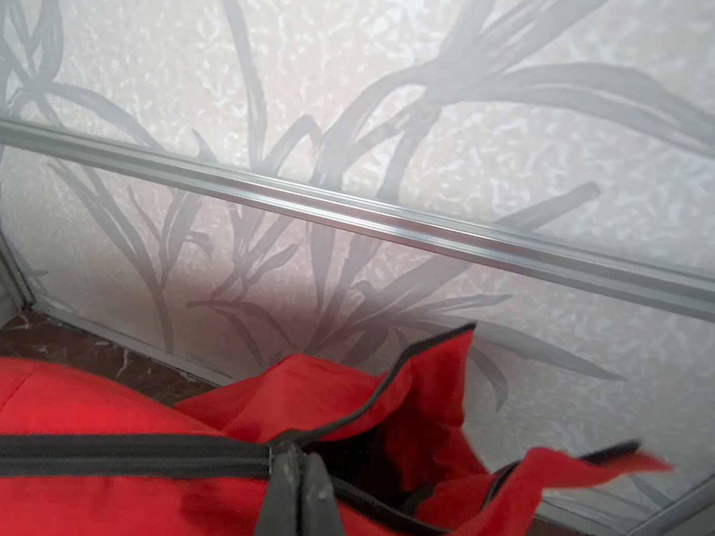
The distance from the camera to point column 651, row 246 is 0.38 meters.
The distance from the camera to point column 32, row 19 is 0.37 meters.
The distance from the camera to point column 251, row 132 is 0.40 meters.
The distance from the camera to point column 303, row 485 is 0.08 meters.
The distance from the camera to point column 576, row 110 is 0.33 meters.
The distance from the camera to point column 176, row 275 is 0.55 meters.
